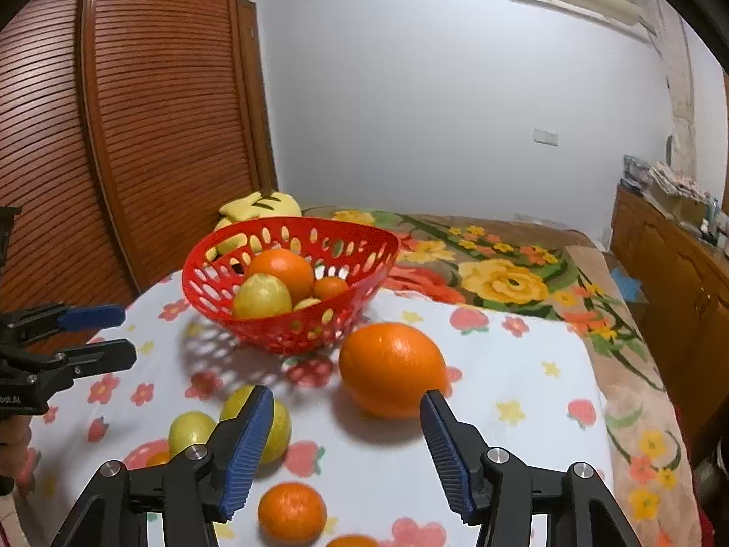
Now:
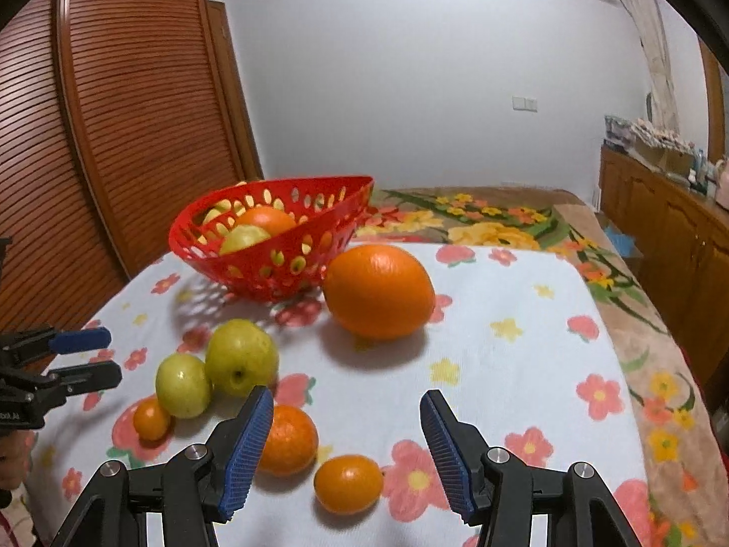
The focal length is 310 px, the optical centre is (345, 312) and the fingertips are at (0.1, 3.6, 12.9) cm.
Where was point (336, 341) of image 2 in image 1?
[347, 410]
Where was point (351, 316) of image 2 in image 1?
[365, 391]
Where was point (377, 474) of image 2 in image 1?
out of view
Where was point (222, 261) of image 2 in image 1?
[238, 324]
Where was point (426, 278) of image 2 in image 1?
[440, 360]
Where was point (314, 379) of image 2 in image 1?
[323, 448]
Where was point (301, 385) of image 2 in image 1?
[311, 453]
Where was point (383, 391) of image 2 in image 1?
[389, 467]
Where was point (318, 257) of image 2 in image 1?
[336, 323]
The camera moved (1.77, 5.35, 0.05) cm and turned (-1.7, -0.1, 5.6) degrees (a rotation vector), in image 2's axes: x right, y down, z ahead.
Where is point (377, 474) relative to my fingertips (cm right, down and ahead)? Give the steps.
Same point in image 1: out of view, so can't triangulate
Depth ≈ 14.9 cm
Right of the camera ≈ 1.7 cm
Down from the camera ≈ 8.7 cm
Offset = (right, down, depth) − fingertips = (1.7, 8.7, 14.9) − (0.1, 3.6, 12.9) = (1.6, 5.1, 2.0) cm
Between the fingers? no
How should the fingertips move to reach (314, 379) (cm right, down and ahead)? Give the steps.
Same point in image 1: (323, 448)
Lens distortion: too large to triangulate
Depth ≈ 23.9 cm
Right of the camera ≈ -2.5 cm
Down from the camera ≈ 5.3 cm
Offset = (right, down, depth) − fingertips = (-2.5, 5.3, 23.9) − (0.1, 3.6, 12.9) = (-2.6, 1.7, 11.0) cm
Between the fingers? no
